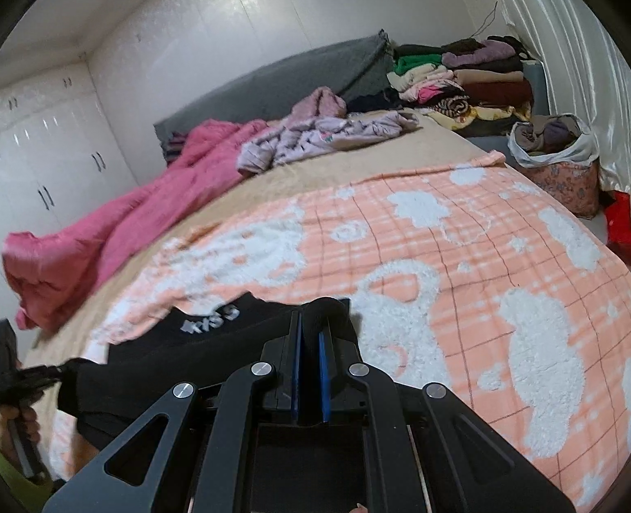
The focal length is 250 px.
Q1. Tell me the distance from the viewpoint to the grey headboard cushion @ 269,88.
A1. approx. 1612 mm

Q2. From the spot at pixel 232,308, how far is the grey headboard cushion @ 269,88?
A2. approx. 1913 mm

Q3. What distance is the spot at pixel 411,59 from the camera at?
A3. approx. 1110 mm

